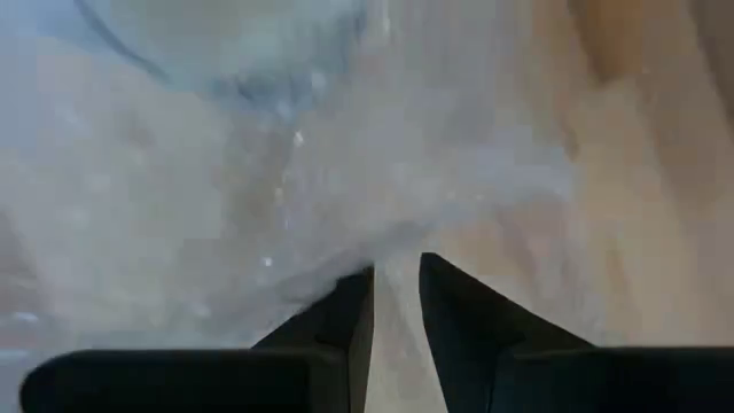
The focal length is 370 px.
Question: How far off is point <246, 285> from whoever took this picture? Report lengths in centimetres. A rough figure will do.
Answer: About 21 cm from the camera.

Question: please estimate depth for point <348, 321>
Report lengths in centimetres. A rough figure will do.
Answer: 6 cm.

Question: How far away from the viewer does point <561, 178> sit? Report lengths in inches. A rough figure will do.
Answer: Approximately 9 in.

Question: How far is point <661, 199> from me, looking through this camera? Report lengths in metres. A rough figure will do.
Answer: Approximately 0.23 m.

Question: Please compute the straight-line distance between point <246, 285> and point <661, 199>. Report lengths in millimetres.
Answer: Somewhere around 257 mm.

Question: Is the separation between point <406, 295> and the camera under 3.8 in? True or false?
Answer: False

